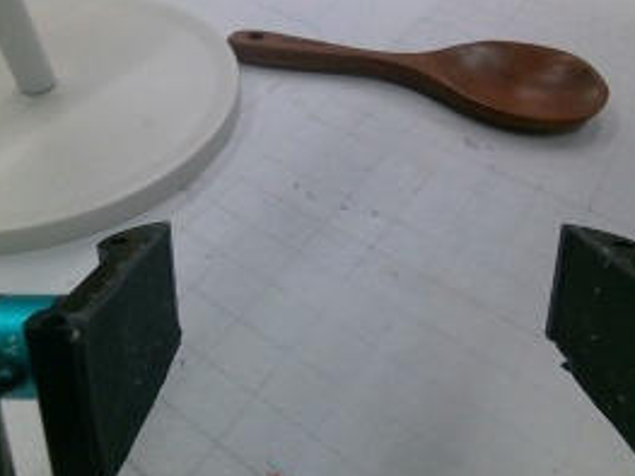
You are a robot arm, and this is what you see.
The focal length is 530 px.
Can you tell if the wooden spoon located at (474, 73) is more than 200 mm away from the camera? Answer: Yes
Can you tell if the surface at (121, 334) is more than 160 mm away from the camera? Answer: No
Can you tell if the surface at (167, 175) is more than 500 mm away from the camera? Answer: No
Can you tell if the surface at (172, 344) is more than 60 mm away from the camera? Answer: Yes
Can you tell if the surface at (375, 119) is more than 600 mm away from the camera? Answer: No
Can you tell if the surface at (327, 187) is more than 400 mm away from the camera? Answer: No
